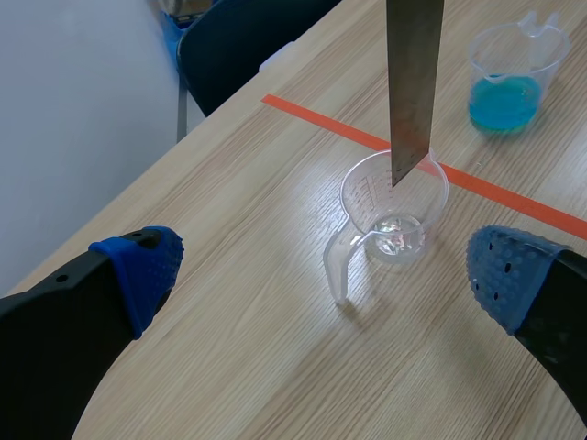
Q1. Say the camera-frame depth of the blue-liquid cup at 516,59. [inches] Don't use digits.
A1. seventeen inches

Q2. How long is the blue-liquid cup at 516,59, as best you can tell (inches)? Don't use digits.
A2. five inches

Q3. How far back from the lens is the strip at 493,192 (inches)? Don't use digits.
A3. fifteen inches

